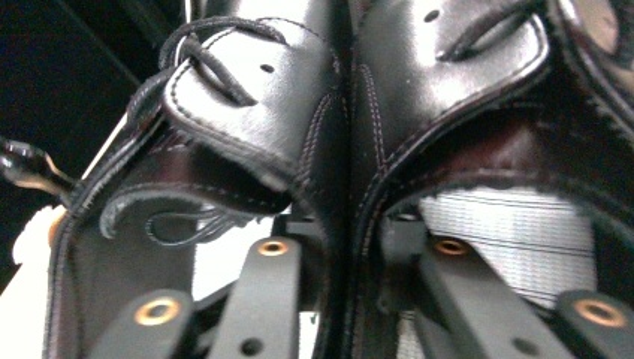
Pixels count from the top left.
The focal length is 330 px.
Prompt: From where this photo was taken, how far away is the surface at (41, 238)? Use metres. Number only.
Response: 0.350

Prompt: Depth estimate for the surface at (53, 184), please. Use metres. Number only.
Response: 0.139

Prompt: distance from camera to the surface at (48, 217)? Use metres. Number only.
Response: 0.358

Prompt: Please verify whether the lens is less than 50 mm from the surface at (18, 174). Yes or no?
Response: No.

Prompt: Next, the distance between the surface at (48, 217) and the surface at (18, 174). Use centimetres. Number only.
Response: 29.7

